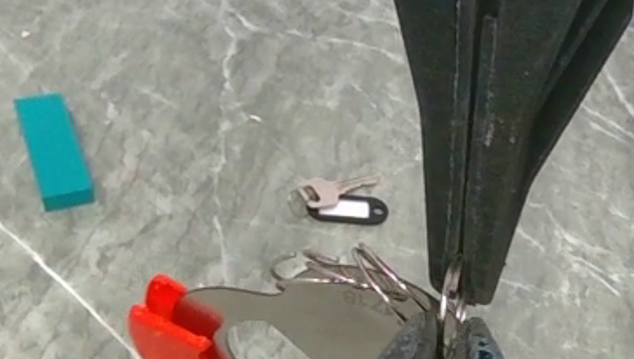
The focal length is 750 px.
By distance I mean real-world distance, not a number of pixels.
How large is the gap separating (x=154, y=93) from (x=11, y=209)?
4.52 inches

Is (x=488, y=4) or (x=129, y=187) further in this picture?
(x=129, y=187)

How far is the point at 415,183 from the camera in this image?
0.483 meters

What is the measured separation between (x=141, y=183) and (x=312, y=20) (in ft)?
0.630

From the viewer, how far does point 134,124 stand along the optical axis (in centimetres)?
49.1

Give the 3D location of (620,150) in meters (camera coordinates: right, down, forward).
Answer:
(0.222, -0.023, 0.525)

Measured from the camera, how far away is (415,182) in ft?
1.590

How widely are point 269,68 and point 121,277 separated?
0.608ft

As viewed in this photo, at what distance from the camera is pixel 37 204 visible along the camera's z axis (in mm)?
446

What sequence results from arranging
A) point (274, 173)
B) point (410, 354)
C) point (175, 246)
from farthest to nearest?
point (274, 173) > point (175, 246) > point (410, 354)

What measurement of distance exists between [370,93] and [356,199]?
0.322 ft

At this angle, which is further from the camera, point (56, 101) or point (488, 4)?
point (56, 101)

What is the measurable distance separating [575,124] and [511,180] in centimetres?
43.2

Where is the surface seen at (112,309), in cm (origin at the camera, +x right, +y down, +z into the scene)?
(-10.1, 6.7, 40.9)

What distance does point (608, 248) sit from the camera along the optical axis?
1.524 feet

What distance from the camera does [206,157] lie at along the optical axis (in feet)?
1.575

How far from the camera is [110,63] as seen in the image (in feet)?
1.719

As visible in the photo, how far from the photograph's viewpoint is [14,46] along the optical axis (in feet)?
1.716

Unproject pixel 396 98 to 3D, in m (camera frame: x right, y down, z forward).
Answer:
(0.057, -0.056, 0.533)

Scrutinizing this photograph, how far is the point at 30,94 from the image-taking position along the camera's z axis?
498mm

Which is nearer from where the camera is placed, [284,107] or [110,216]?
[110,216]

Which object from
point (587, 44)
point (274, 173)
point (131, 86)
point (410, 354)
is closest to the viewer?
point (410, 354)

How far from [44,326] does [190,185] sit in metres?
0.113
